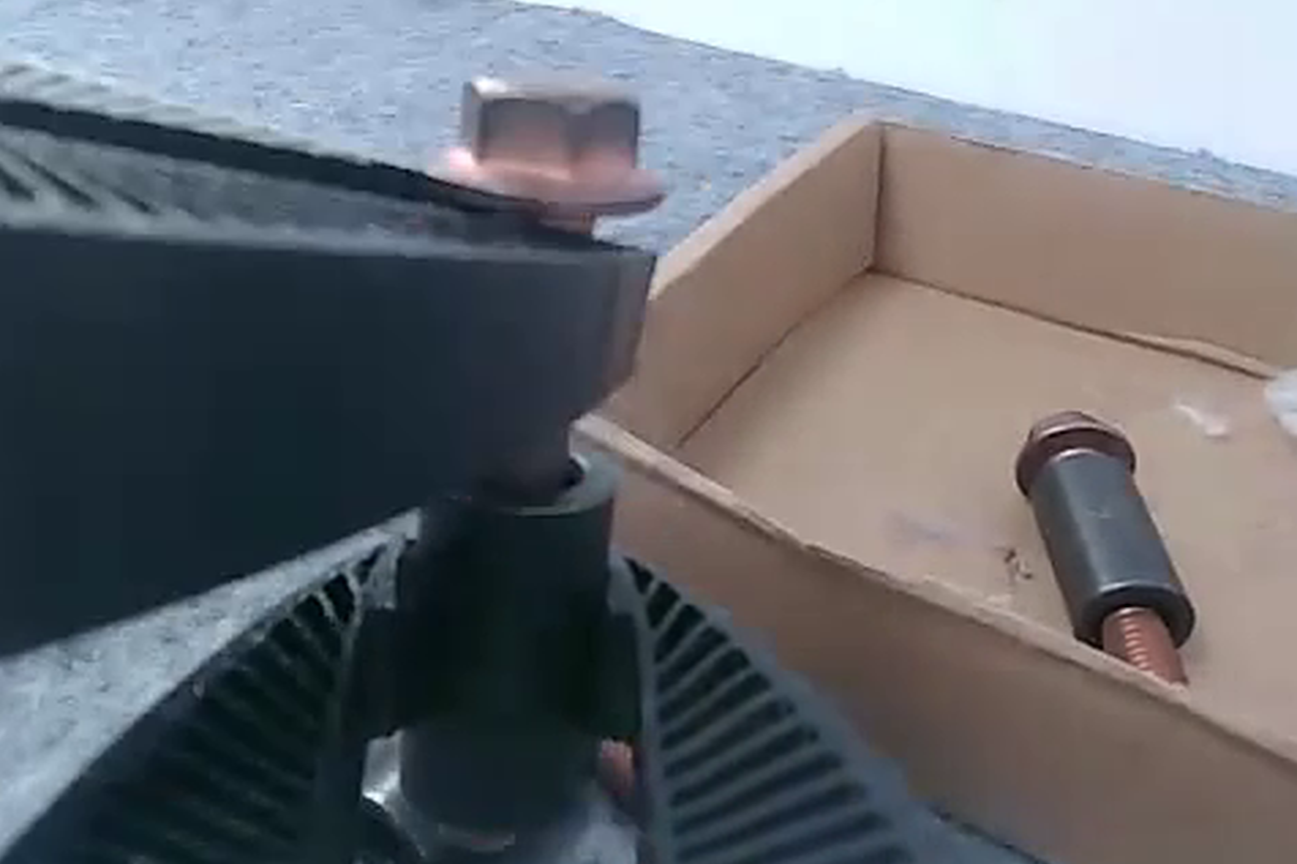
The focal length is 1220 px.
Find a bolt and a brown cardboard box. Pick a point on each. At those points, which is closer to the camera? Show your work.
Bolt: pixel (549, 143), depth ≈ 11.8 cm
Brown cardboard box: pixel (859, 342), depth ≈ 33.0 cm
Comparison: 11.8 < 33.0
Answer: bolt
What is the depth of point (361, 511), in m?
0.09
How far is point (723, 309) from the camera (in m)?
0.29
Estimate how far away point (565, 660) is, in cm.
12.1
